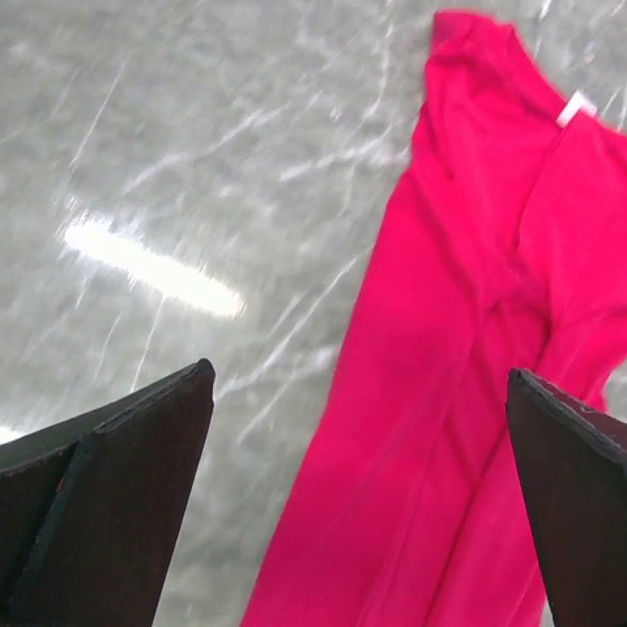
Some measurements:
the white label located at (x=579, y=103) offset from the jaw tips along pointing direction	33.0 cm.
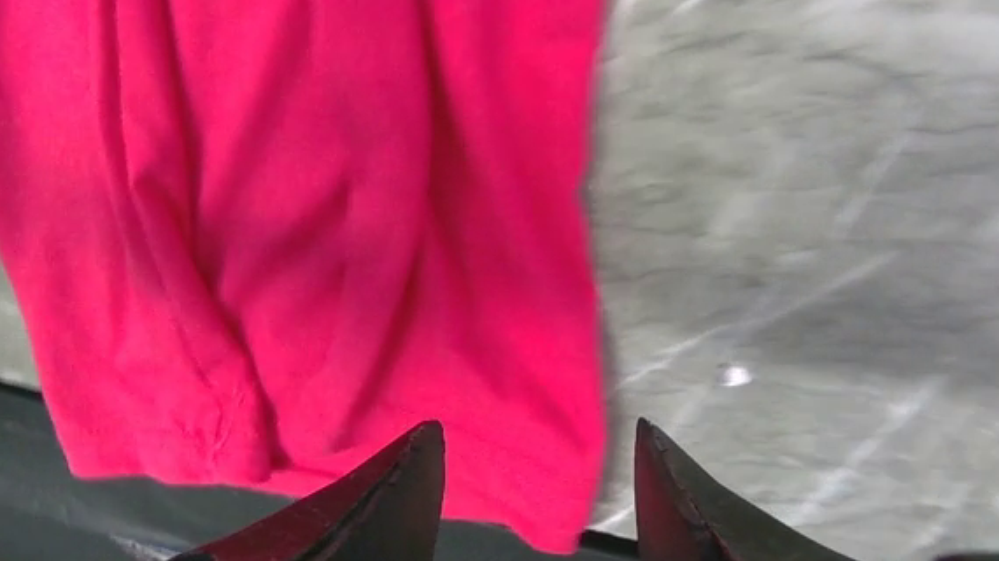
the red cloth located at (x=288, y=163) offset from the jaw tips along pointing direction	9.3 cm.
